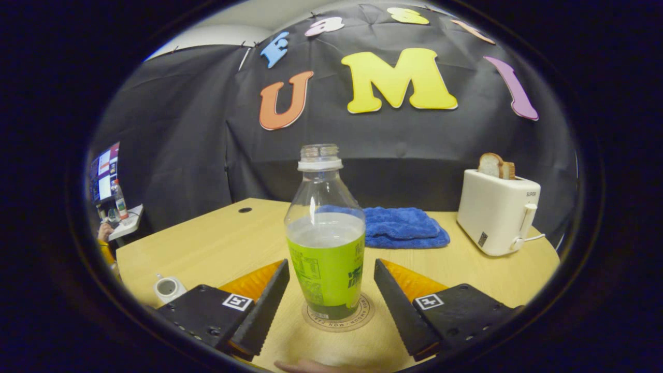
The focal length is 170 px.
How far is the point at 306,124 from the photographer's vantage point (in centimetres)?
59.2

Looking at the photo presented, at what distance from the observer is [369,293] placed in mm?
189

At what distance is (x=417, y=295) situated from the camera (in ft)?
0.244

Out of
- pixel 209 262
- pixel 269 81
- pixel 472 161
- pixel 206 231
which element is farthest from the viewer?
pixel 269 81

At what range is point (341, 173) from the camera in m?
0.552

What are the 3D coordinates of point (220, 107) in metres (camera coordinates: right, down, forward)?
(-0.772, -0.645, 0.799)

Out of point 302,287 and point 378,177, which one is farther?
point 378,177

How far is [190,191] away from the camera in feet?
2.356

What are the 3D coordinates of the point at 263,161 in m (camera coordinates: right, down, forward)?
(-0.335, -0.159, 0.733)

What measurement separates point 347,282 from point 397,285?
0.125 ft

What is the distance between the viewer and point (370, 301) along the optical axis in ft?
0.565

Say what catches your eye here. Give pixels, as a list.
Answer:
- coaster (339, 326)

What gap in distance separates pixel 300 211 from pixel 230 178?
3.410 ft

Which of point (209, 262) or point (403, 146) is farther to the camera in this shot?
point (403, 146)

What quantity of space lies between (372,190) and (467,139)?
354mm

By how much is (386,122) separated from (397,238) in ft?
1.226

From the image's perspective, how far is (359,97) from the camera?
0.472 m

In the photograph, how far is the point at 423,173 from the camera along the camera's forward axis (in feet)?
1.395
